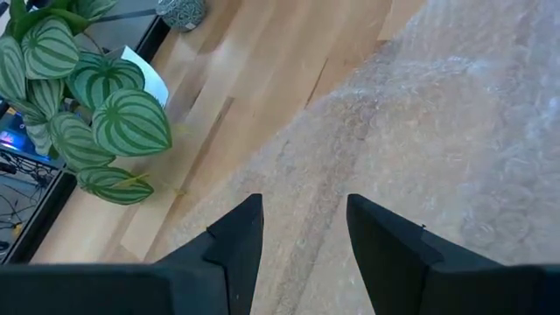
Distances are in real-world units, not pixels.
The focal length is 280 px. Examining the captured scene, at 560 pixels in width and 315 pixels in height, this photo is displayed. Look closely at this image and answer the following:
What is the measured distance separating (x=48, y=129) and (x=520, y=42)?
1.181 feet

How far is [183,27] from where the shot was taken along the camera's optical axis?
36.8cm

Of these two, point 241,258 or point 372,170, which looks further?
point 372,170

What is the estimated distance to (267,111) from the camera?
24.6 cm

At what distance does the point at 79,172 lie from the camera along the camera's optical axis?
238 mm

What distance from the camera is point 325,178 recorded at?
194 millimetres

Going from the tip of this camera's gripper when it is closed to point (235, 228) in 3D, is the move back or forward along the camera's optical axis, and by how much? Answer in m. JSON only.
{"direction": "back", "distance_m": 0.035}

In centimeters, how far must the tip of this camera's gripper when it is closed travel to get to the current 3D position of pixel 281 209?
9.3

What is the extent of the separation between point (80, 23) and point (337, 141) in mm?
229

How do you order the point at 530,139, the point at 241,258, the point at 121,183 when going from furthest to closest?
the point at 121,183, the point at 530,139, the point at 241,258

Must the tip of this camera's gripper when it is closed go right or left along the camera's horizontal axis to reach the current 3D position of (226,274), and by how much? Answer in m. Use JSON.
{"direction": "left", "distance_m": 0.022}

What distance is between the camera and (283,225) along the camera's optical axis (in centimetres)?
19.4

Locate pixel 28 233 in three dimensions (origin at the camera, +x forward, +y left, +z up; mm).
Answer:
(355, 321, -93)

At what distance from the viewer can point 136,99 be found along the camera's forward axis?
225mm

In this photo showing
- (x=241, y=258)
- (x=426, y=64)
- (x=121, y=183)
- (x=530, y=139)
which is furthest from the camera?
(x=121, y=183)

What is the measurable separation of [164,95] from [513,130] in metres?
0.320

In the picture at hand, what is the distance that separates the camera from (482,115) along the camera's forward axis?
16.3 cm

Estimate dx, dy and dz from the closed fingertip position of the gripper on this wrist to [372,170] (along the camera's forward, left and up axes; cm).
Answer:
(7.1, -4.7, 1.3)

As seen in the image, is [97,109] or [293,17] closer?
[97,109]

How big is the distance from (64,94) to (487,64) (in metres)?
0.321

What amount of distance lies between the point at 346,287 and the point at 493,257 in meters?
0.074

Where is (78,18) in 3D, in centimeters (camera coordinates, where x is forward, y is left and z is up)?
(22.7, 16.5, 11.4)

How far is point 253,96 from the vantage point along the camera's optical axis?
0.263 metres

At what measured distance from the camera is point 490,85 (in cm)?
16.9

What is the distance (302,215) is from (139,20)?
0.383m

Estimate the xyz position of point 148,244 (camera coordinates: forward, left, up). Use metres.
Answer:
(0.247, 0.118, -0.074)

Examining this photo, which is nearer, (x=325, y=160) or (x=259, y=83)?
(x=325, y=160)
